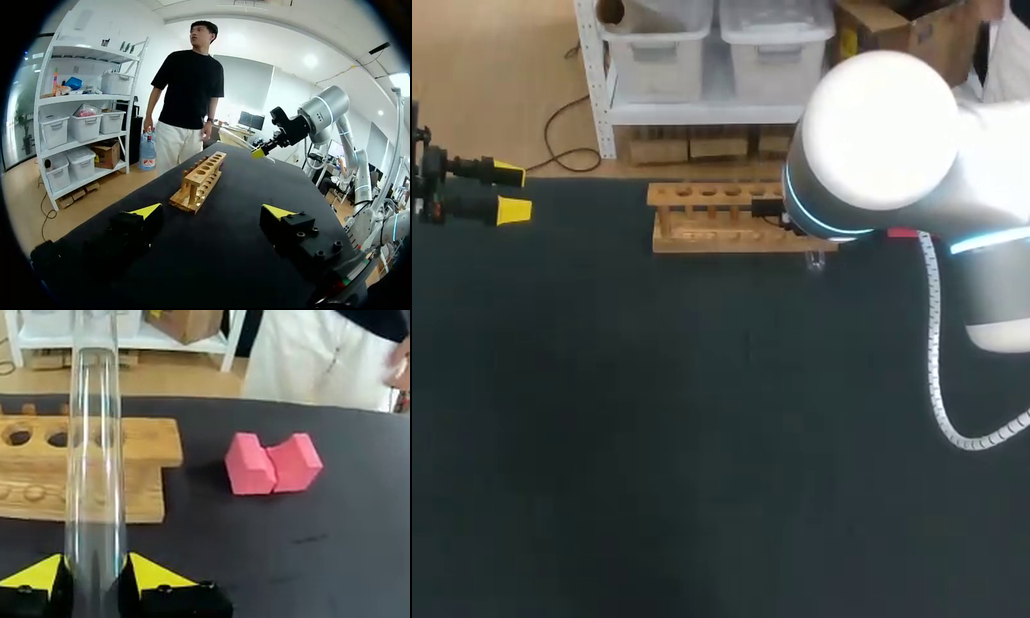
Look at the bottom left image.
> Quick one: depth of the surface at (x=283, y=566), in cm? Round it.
26 centimeters
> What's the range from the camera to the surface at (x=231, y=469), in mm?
299 millimeters
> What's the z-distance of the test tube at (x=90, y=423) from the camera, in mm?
111 millimeters
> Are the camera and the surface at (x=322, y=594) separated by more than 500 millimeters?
nope
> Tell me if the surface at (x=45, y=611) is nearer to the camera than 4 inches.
yep
